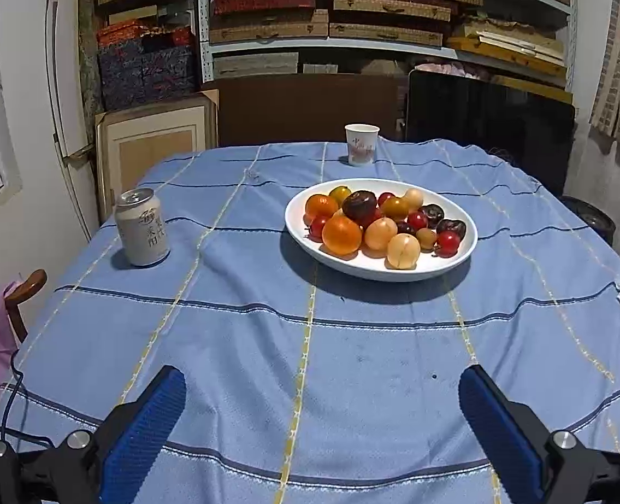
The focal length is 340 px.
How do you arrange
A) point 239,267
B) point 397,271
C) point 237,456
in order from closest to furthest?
1. point 237,456
2. point 397,271
3. point 239,267

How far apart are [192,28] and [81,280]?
5.259ft

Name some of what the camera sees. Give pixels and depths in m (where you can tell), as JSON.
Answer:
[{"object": "red tomato", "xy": [448, 241], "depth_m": 0.394}, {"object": "drink can", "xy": [142, 236], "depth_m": 0.384}, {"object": "paper cup", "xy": [362, 144], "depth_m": 0.669}, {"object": "cable", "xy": [5, 420]}, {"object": "dark round fruit", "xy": [359, 204], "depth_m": 0.390}, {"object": "white plate", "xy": [381, 273], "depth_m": 0.331}]

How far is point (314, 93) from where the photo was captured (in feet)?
4.591

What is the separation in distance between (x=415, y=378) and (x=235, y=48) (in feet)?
5.012

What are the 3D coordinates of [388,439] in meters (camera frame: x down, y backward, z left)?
(0.137, -0.214, -0.057)

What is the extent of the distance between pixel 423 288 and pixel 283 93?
1304 mm

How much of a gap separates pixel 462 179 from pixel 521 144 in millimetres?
1135

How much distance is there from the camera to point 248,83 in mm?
1374

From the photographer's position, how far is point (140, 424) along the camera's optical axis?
0.073 meters

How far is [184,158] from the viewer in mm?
763

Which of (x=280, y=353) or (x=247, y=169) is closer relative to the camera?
(x=280, y=353)

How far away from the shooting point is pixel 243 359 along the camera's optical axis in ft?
0.926

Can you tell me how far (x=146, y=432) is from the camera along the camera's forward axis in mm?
76

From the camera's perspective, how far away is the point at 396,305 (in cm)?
34.2

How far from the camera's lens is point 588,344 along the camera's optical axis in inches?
10.49

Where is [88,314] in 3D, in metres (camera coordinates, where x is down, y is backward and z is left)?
(0.067, -0.323, 0.258)

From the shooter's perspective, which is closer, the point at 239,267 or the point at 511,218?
the point at 239,267
